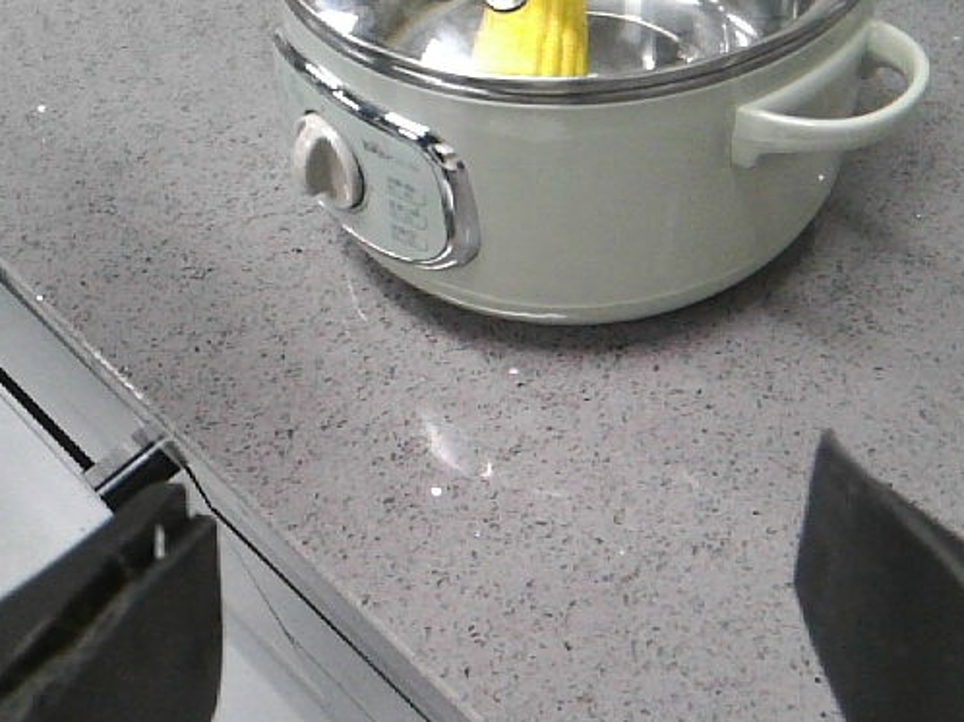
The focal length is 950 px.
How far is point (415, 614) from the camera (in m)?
0.338
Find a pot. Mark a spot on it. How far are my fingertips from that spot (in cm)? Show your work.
Where the fingertips would meet: at (508, 546), depth ≈ 11.7 cm
Pot: at (606, 211), depth ≈ 34.0 cm
Ahead = object depth - fingertip depth = 34.0 - 11.7 = 22.3 cm
Right of the fingertips ≈ 4.1 cm
Down from the fingertips ≈ -5.8 cm
Total distance = sqrt(ahead^2 + right^2 + down^2) = sqrt(22.3^2 + 4.1^2 + (-5.8)^2) = 23.4 cm
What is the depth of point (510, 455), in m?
0.377
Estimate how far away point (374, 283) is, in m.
0.443
